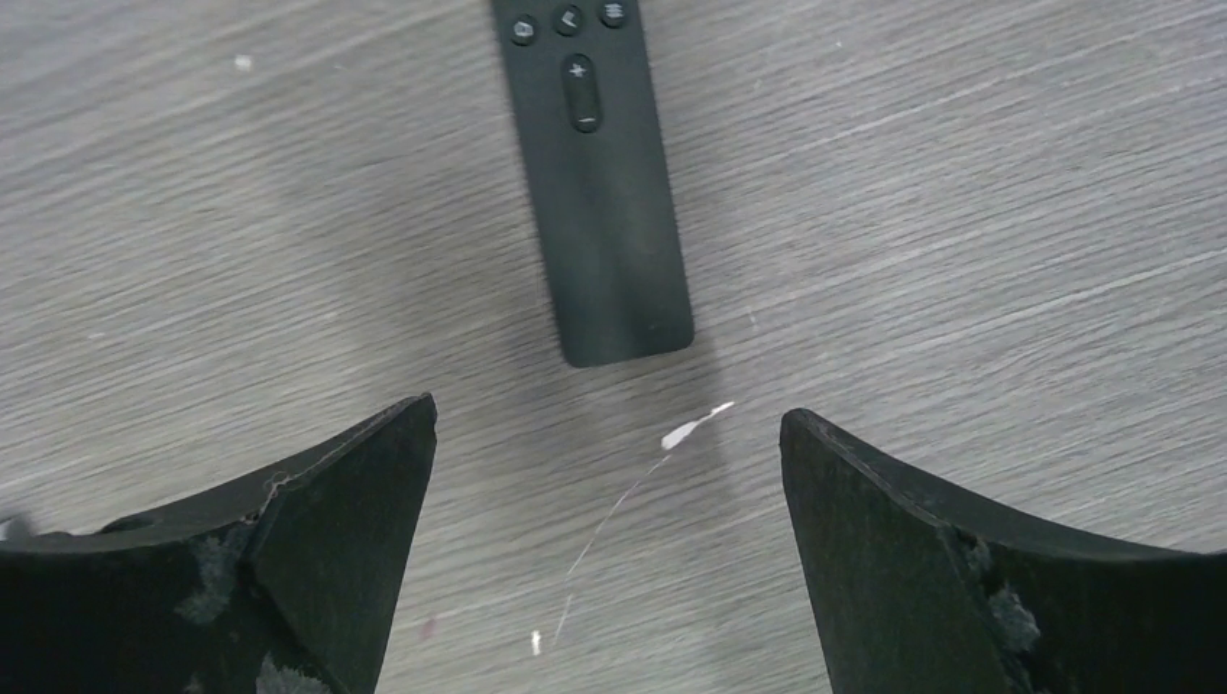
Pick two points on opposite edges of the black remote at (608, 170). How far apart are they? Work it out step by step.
Real span ≈ 3.7 cm
Opposite edges: (529, 186), (664, 159)
Span in pixels = √((664 - 529)² + (186 - 159)²) = 138 px
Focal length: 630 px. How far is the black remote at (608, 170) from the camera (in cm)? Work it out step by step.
Depth = focal length × real span / span in pixels = 630 × 3.7 / 138 = 16.9 cm
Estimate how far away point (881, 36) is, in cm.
17.5
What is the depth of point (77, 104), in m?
0.17
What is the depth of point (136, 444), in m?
0.19
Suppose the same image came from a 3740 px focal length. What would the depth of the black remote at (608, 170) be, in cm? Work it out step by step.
Depth = focal length × real span / span in pixels = 3740 × 3.7 / 138 = 100.3 cm
